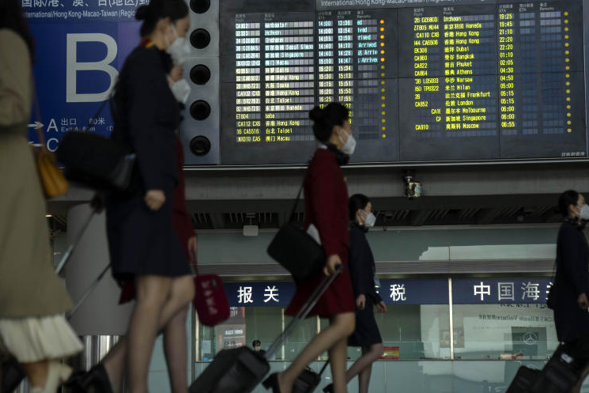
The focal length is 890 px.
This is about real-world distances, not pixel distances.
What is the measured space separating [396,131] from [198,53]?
1.88 m

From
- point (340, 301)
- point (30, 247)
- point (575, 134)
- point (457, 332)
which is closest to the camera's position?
point (30, 247)

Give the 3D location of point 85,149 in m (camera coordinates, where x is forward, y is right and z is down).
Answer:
(3.16, -0.73, -0.16)

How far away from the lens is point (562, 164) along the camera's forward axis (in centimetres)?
788

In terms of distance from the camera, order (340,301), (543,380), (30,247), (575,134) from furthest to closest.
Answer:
(575,134) → (543,380) → (340,301) → (30,247)

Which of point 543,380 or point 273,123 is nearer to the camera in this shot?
point 543,380

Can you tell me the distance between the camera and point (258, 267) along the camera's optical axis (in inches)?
422

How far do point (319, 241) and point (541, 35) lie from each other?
411 cm

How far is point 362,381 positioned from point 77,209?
12.1 feet

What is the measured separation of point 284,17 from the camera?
7897 millimetres

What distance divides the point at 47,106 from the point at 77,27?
758 millimetres

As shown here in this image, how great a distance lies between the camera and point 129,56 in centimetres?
349

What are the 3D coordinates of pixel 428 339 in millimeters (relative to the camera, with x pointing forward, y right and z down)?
(10614, 1600, 1703)

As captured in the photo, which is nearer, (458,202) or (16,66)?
(16,66)

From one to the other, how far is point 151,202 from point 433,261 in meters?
7.92

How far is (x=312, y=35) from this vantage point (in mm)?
7834

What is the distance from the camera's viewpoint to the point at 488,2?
25.5ft

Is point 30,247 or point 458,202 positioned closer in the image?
point 30,247

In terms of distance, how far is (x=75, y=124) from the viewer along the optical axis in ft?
25.9

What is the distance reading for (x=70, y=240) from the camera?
915 cm

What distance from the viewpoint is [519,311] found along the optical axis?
10794 mm

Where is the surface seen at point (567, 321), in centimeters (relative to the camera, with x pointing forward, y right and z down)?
(585, 179, 82)

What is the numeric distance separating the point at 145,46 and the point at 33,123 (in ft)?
15.4
